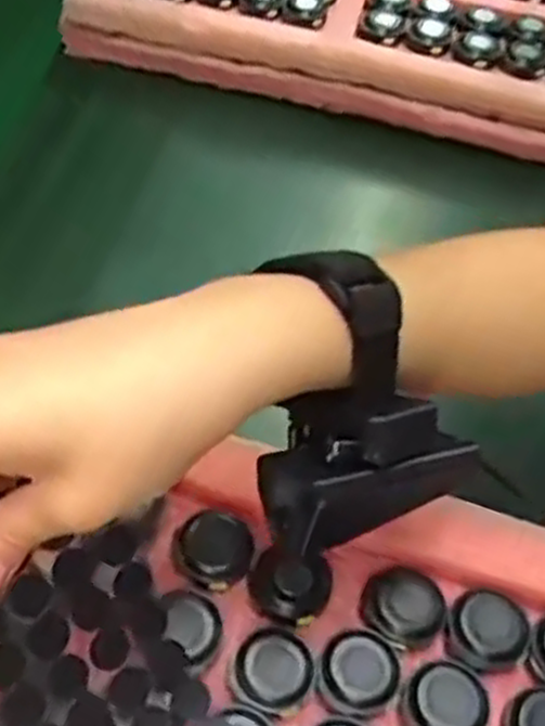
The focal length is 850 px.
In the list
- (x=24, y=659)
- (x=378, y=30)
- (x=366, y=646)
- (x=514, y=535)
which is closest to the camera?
(x=24, y=659)

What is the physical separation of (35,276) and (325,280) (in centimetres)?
39.5

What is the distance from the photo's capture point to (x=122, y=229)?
0.58 metres

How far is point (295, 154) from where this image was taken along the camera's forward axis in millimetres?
594

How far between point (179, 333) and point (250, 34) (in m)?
0.38

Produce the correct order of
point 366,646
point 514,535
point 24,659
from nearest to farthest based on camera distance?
point 24,659 < point 366,646 < point 514,535

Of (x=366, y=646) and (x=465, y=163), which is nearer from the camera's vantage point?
(x=366, y=646)

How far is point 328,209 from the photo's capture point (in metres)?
0.59

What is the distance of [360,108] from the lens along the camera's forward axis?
0.58 meters

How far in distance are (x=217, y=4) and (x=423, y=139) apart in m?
0.17

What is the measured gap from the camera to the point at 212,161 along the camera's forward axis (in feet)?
1.89

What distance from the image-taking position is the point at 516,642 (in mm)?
313

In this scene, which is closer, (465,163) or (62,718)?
(62,718)

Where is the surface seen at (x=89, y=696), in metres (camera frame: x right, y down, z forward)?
(-0.059, 0.107, 0.265)

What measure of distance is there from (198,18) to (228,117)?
6.6cm

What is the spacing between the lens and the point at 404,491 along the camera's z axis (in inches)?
10.74

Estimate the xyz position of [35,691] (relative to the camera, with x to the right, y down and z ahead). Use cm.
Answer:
(-7.4, 10.2, 25.5)

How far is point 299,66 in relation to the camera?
568 mm

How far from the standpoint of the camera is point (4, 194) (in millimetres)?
582

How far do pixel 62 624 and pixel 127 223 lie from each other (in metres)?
0.37

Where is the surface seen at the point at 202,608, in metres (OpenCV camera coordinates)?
(-0.026, 0.089, 0.304)

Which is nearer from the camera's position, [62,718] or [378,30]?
[62,718]

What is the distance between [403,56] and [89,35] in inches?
8.46
